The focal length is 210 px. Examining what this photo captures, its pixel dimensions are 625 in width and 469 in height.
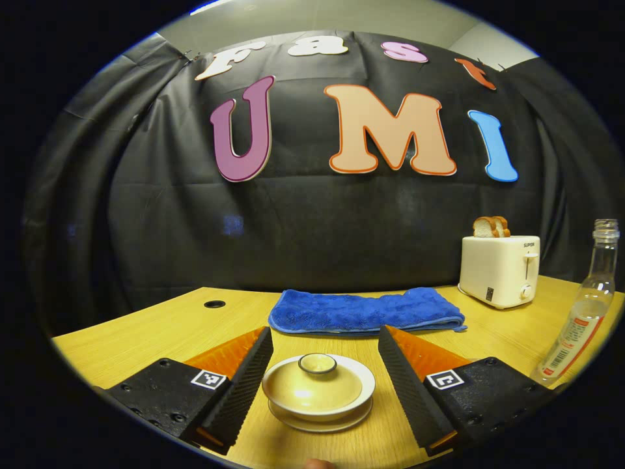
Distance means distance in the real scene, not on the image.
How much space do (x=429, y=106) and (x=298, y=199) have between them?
485mm

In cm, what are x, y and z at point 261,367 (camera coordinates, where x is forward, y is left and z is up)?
(10.5, 3.5, -9.6)

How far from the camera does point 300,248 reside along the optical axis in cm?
50.9

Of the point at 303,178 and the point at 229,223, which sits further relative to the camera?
the point at 229,223

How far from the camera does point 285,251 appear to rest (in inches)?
20.29

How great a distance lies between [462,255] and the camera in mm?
428

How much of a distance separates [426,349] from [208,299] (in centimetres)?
51.2

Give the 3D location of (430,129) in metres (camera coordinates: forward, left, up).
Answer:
(0.420, -0.303, 0.318)

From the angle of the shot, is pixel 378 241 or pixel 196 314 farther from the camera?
pixel 378 241

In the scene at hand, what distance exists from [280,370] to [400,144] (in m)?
0.54

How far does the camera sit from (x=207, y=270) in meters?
0.55

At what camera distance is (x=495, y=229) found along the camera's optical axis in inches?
12.05

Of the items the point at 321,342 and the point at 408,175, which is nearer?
the point at 321,342

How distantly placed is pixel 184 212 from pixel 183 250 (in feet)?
0.43

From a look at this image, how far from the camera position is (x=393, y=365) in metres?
0.10

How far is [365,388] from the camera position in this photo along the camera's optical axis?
10.6 centimetres

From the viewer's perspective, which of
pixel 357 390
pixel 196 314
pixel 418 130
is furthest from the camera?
pixel 418 130

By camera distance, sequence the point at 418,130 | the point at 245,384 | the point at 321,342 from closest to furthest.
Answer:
the point at 245,384, the point at 321,342, the point at 418,130

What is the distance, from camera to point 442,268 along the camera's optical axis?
45.8 centimetres

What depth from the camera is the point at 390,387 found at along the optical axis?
14.9 centimetres

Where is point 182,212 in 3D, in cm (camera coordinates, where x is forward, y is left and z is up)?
(54.4, 39.6, 7.7)

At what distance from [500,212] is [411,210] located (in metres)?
0.29

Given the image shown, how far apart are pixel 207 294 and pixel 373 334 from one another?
0.46 metres
